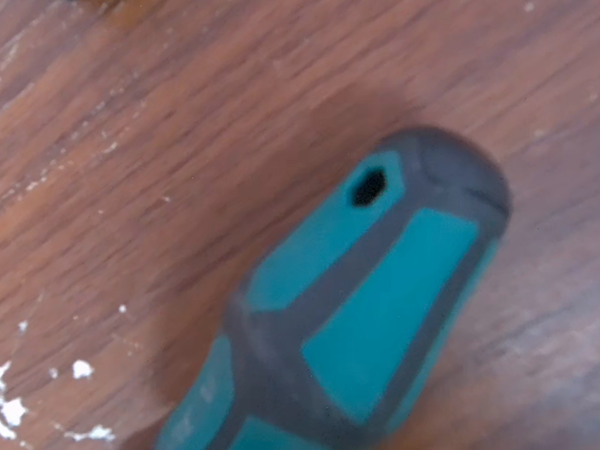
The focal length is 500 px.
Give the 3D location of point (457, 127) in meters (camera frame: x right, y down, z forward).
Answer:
(0.028, -0.017, 0.100)

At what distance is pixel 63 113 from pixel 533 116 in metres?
0.10

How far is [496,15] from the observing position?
0.10 meters

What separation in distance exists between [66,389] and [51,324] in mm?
15

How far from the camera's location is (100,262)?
0.359 feet

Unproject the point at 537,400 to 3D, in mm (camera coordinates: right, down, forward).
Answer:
(42, 30, 104)

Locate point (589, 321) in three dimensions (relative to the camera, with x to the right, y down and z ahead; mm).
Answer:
(49, 16, 102)

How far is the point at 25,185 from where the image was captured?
0.358 ft

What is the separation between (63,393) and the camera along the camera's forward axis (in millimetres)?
113

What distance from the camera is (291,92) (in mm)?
102

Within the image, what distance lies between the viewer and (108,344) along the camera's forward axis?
0.11 m

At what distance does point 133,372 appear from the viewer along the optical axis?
11.1 cm

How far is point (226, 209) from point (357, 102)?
33mm

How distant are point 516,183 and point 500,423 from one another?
4.2 centimetres

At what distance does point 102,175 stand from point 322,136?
49mm

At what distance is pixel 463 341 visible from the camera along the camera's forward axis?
0.341 feet

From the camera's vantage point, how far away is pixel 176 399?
0.363 ft

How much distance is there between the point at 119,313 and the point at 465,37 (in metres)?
0.09
